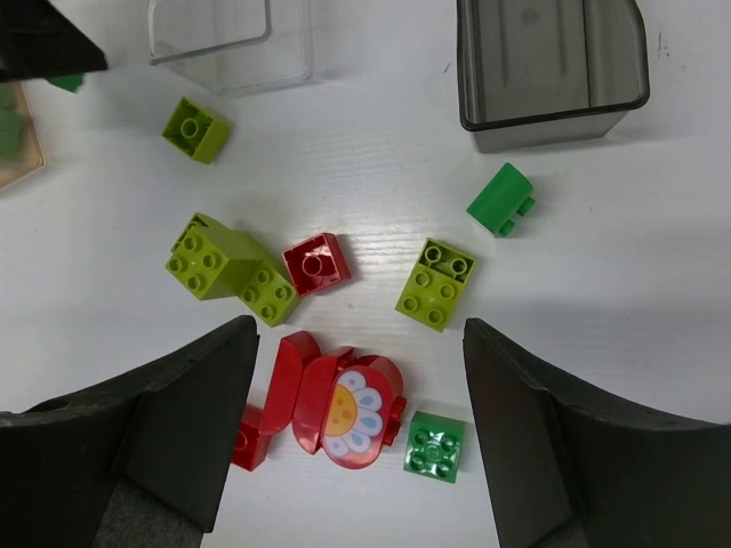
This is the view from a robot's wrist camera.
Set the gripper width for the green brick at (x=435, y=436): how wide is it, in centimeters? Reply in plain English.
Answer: The green brick at (x=435, y=436) has a width of 3.0 cm.
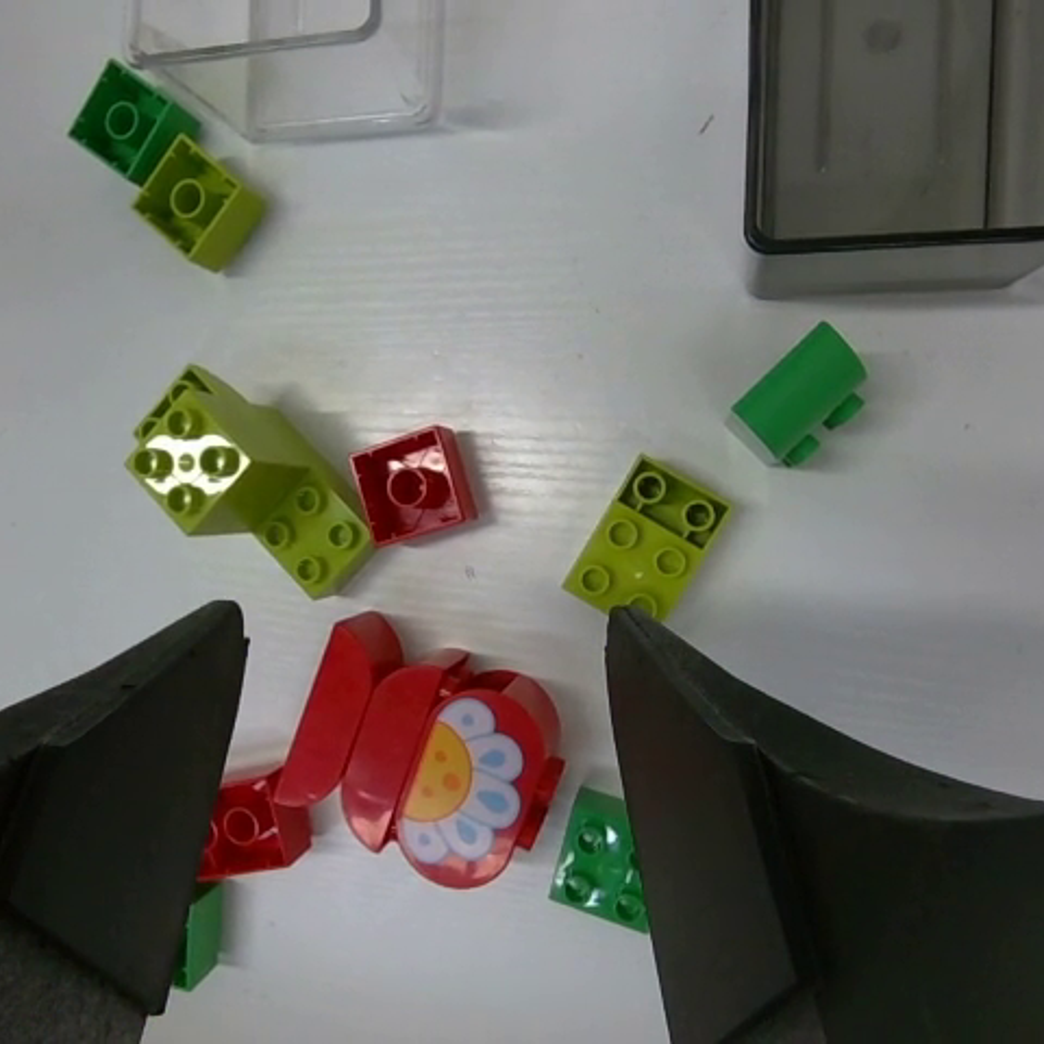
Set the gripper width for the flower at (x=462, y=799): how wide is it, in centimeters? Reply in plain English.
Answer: The flower at (x=462, y=799) has a width of 3.2 cm.
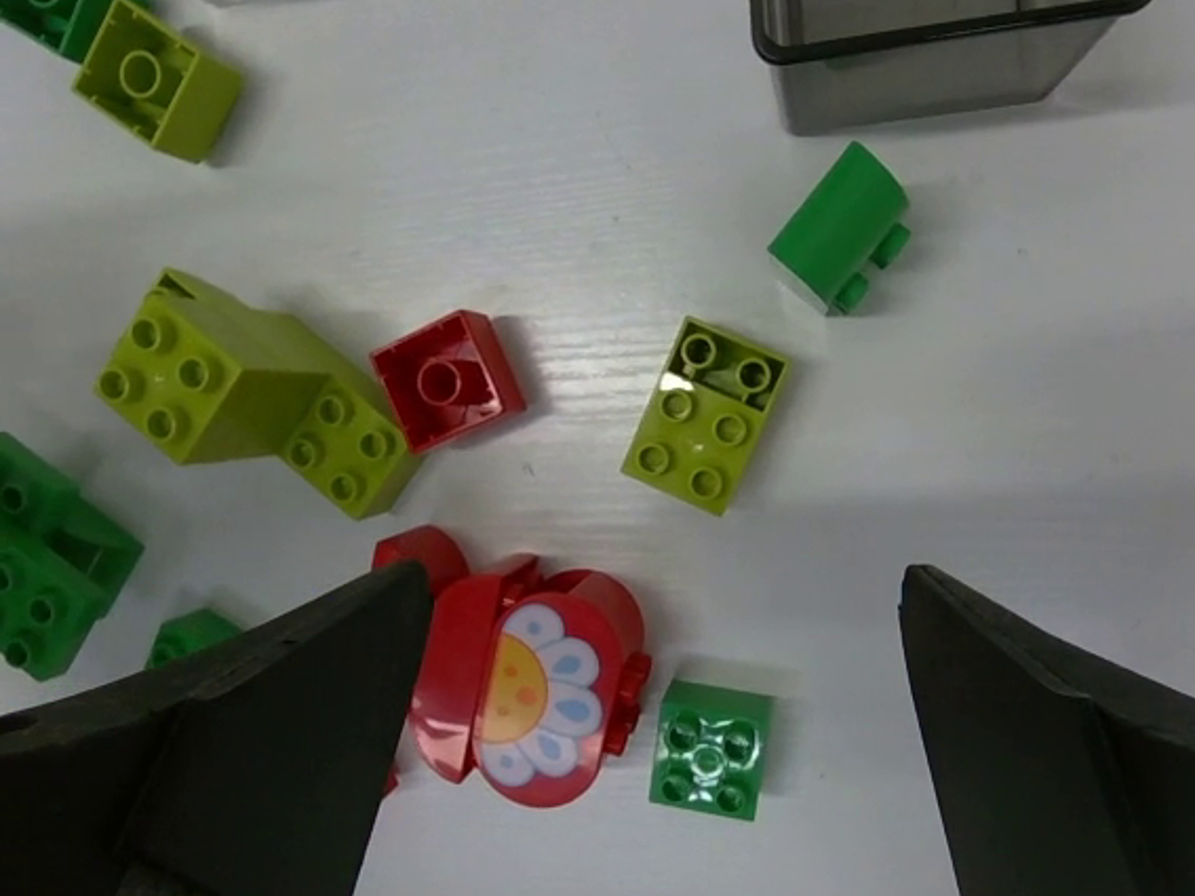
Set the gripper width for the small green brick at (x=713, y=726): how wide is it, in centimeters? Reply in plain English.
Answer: The small green brick at (x=713, y=726) has a width of 3.1 cm.
